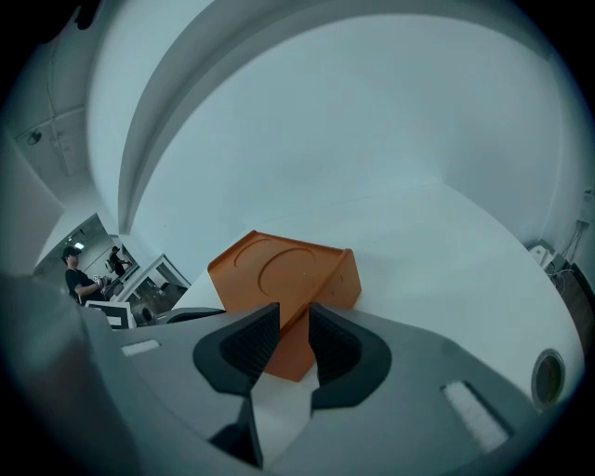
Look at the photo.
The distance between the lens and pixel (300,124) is 34.4 cm.
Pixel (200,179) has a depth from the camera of 54.8 cm.
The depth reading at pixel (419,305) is 13.7 cm.
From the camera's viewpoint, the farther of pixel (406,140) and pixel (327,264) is pixel (406,140).
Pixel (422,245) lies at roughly 19.8 cm from the camera.
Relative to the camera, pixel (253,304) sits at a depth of 13.8 cm.
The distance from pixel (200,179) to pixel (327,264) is 69.5 cm.
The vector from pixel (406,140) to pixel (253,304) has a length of 51.2 cm.
